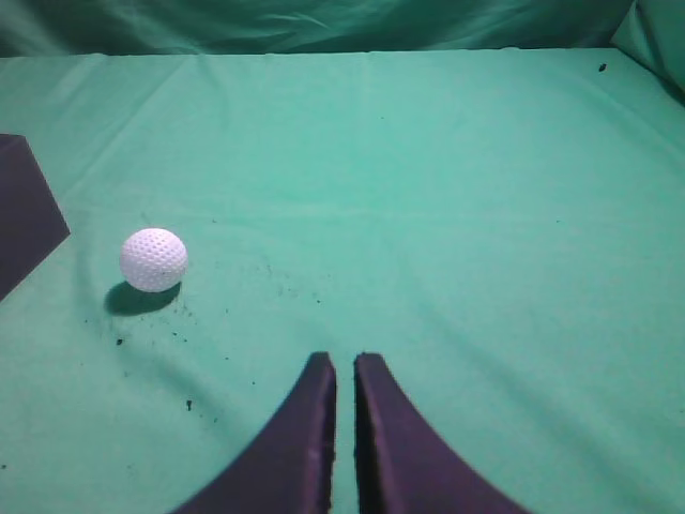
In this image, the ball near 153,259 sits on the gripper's left.
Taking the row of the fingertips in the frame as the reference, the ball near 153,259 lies above it.
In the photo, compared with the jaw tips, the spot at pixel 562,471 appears lower.
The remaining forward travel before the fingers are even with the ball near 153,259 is 18.2 centimetres.
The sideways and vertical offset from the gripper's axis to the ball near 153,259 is 10.7 centimetres to the left and 6.8 centimetres down.
